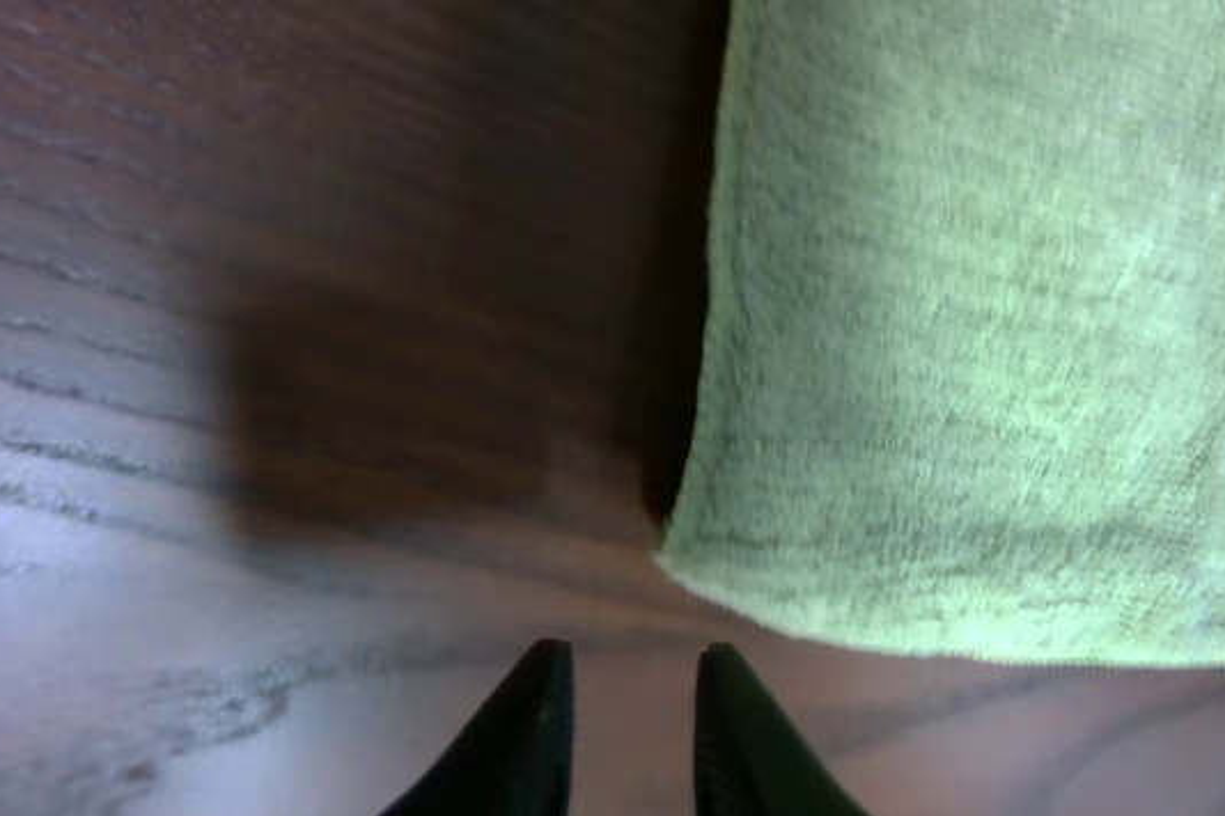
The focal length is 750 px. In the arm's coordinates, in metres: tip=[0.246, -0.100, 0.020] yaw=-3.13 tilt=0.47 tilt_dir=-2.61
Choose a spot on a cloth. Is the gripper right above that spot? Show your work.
Cloth: pixel (1024, 468)
Spot straight below the gripper: (551, 583)
Offset right in the image: about 0.099 m
Offset up in the image: about 0.010 m
Image right, in the arm's axes = (cos(yaw), sin(yaw)) = (cos(-3.13), sin(-3.13)) = (-1.000, -0.012)
Image up, in the arm's axes = (-sin(yaw), cos(yaw)) = (0.012, -1.000)
Move = offset right * image right + offset up * image up = 0.099 * (-1.000, -0.012) + 0.010 * (0.012, -1.000) = (-0.099, -0.011) m
Goal = tip + move = (0.246, -0.100) + (-0.099, -0.011) = (0.147, -0.111) m
Length of the move = sqrt((-0.099)^2 + (-0.011)^2) = 0.100 m
Lined up (within 0.02 m)? 0.100 >= 0.02, so no
